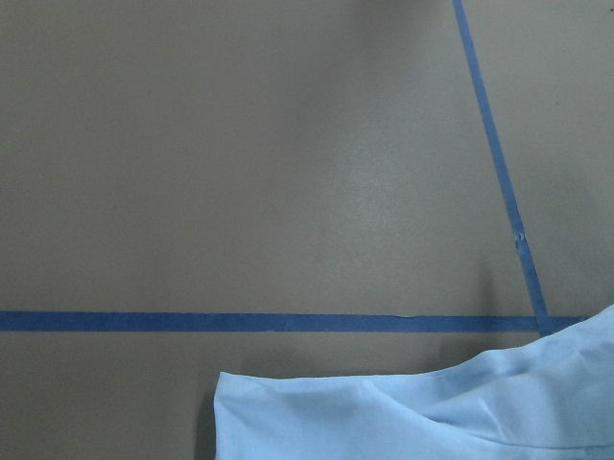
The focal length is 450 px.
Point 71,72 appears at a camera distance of 284 mm.
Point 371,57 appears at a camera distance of 349 mm.
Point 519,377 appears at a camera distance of 256 mm.
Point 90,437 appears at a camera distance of 207 mm.
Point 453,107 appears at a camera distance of 348 mm.
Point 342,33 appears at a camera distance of 353 mm.
